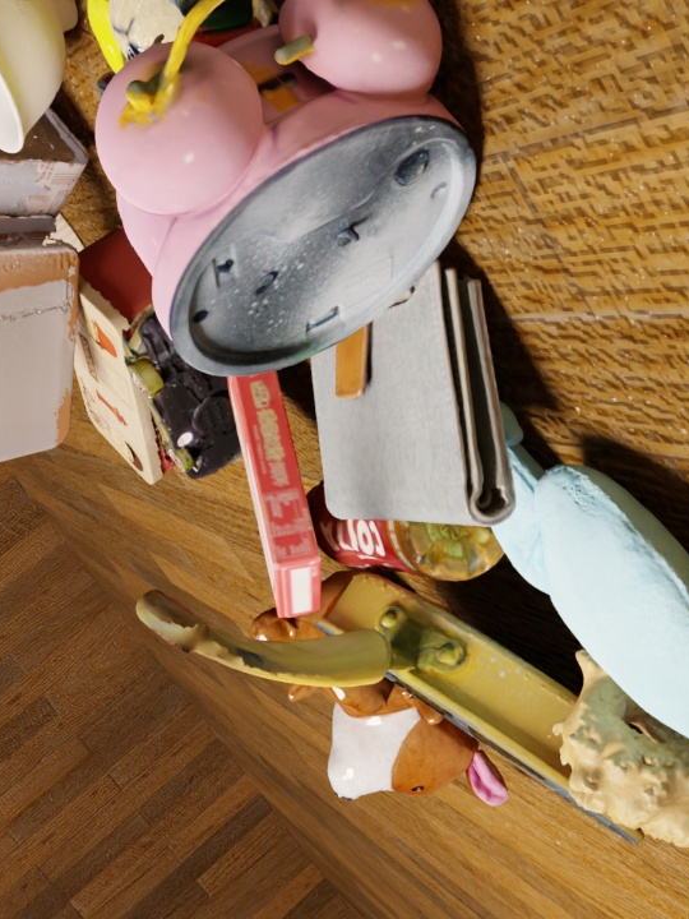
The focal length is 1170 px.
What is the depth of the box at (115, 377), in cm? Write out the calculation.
Opposite edges: (118, 229), (147, 483)
True size ≈ 17.3 cm
Apparent size = √((147 - 118)² + (483 - 229)²) = 256 px
Distance = focal length · true size / apparent size = 1170 · 17.3 / 256 = 79.1 cm
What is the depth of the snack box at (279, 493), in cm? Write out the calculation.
Opposite edges: (253, 376), (304, 614)
True size ≈ 13.5 cm
Apparent size = √((304 - 253)² + (614 - 376)²) = 243 px
Distance = focal length · true size / apparent size = 1170 · 13.5 / 243 = 65.0 cm
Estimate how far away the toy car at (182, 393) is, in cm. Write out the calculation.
Opposite edges: (149, 309), (217, 472)
True size ≈ 11.0 cm
Apparent size = √((217 - 149)² + (472 - 309)²) = 177 px
Distance = focal length · true size / apparent size = 1170 · 11.0 / 177 = 72.7 cm
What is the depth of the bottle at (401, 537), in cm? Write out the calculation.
Opposite edges: (309, 511), (501, 560)
True size ≈ 10.4 cm
Apparent size = √((501 - 309)² + (560 - 511)²) = 198 px
Distance = focal length · true size / apparent size = 1170 · 10.4 / 198 = 61.5 cm
